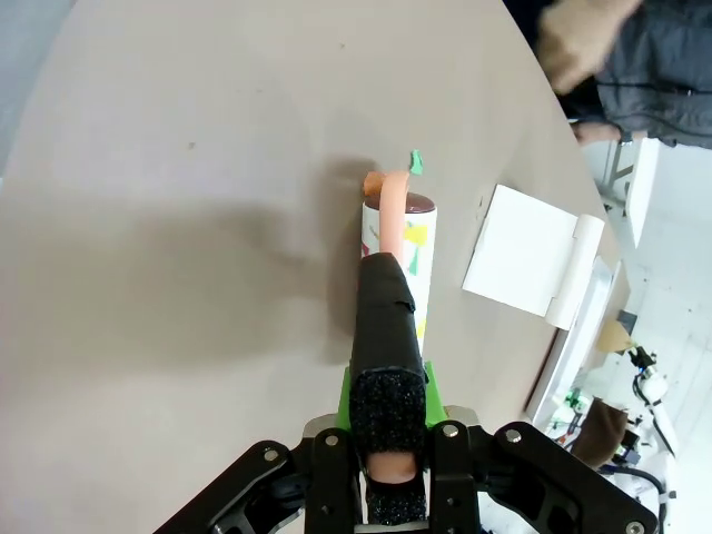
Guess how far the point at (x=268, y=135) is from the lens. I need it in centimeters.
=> 17.9 cm
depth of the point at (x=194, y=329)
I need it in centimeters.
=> 18.5 cm
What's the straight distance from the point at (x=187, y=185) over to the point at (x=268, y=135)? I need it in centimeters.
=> 4.7 cm
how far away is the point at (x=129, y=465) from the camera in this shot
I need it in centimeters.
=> 17.7 cm
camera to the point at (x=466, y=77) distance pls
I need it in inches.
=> 10.5 in
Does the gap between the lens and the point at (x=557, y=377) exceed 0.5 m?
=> yes
